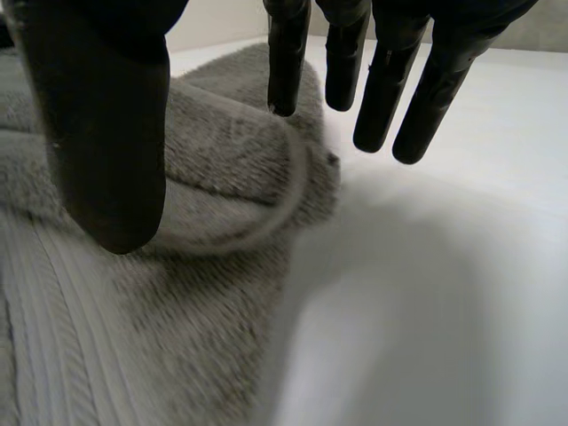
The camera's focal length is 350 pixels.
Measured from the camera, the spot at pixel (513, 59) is 541 mm away.
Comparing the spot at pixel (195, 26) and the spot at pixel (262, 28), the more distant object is the spot at pixel (262, 28).
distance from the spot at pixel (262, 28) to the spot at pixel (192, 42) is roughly 210 mm
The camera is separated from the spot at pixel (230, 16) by 831 mm.
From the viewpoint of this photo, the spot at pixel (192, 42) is 792 mm away.
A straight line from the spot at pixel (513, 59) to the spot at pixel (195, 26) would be 632 mm long.
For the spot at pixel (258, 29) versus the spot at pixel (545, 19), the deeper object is the spot at pixel (258, 29).
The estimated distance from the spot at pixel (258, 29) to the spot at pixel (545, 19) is 614 mm.
